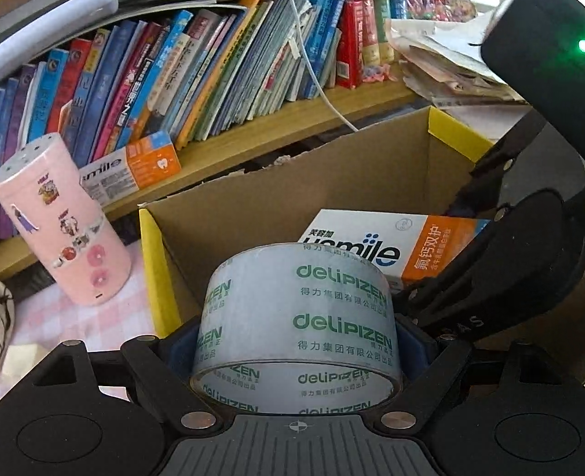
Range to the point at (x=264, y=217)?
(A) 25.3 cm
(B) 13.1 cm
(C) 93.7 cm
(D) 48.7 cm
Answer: (A)
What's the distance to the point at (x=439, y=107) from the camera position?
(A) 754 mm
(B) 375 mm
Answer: (B)
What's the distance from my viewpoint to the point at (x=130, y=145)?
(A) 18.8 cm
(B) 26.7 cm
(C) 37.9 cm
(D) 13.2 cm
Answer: (C)
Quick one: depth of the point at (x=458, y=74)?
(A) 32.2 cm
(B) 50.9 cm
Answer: (A)
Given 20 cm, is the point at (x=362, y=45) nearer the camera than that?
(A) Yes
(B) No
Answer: (B)
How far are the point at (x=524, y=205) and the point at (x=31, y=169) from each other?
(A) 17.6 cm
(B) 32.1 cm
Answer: (B)
